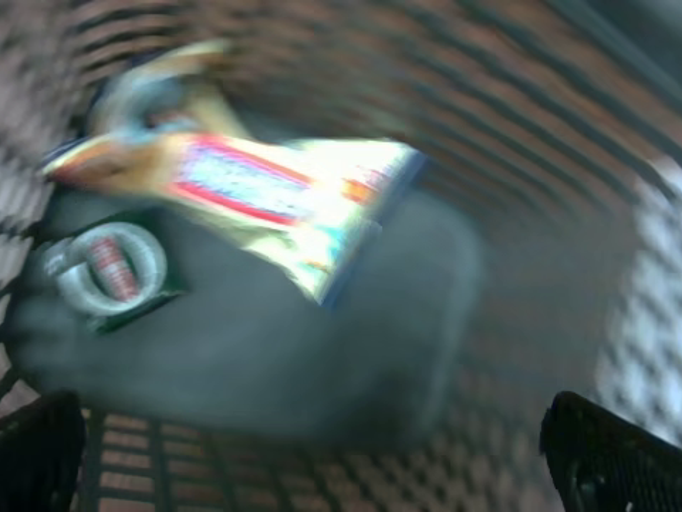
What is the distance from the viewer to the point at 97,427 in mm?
277

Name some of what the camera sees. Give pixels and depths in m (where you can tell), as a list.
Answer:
- round tape-like roll (114, 268): 0.288 m
- yellow snack packet (272, 192)

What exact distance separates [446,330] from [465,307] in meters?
0.03

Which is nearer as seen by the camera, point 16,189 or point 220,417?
point 16,189

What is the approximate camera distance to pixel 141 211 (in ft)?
1.03

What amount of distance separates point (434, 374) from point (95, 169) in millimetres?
331

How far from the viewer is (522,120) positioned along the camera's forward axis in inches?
11.36

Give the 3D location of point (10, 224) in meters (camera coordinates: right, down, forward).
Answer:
(-0.181, -0.018, 0.241)

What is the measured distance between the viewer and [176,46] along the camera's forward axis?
27.3 cm

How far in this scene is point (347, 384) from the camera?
0.40 metres

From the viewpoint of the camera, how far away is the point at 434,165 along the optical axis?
1.189 feet

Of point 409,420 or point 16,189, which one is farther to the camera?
point 409,420

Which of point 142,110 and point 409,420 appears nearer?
point 142,110

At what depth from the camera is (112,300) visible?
0.952 feet

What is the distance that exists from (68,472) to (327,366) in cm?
30.8

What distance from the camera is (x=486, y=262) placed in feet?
1.49

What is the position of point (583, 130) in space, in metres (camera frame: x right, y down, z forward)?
(0.144, -0.075, 0.282)

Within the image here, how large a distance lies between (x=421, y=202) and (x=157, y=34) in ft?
0.84
